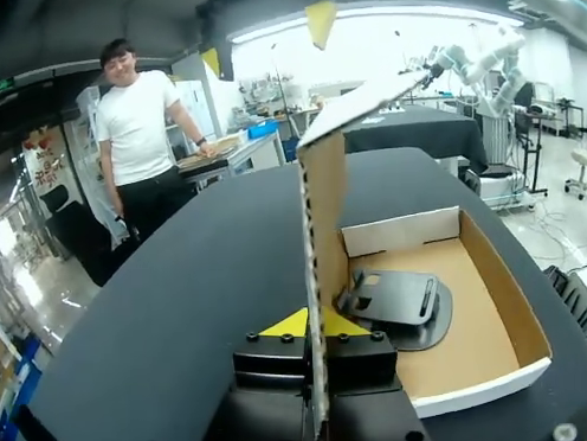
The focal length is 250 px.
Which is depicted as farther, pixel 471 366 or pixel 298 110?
pixel 298 110

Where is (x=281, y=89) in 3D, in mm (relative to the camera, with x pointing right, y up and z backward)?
(-256, 2310, -3986)

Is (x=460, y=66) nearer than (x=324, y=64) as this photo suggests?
Yes

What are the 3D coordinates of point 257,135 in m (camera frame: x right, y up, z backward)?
(-0.302, 0.689, -1.946)

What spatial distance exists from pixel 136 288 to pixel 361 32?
4680 mm

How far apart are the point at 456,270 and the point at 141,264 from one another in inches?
20.92

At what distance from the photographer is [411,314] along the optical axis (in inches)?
6.59

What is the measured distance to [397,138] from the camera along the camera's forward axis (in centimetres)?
105.3

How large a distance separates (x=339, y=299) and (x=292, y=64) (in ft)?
15.582

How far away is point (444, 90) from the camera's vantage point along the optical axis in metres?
3.061

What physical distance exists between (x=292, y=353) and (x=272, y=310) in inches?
7.57

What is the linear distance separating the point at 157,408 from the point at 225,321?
12.8cm

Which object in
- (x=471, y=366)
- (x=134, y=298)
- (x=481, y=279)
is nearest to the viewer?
(x=471, y=366)

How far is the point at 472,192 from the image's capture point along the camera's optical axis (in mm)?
347

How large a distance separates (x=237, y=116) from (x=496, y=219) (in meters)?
4.837

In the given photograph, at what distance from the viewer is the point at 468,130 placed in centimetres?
94.5

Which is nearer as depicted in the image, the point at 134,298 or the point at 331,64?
the point at 134,298

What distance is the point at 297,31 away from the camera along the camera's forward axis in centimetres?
355.3

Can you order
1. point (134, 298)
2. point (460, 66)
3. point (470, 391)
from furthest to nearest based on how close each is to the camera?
point (460, 66) → point (134, 298) → point (470, 391)

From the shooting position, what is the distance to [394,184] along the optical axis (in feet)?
1.491

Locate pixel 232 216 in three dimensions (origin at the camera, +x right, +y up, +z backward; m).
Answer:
(-0.129, 0.009, -0.518)

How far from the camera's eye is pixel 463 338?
0.503ft

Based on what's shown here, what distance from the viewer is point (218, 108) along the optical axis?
4.157 m
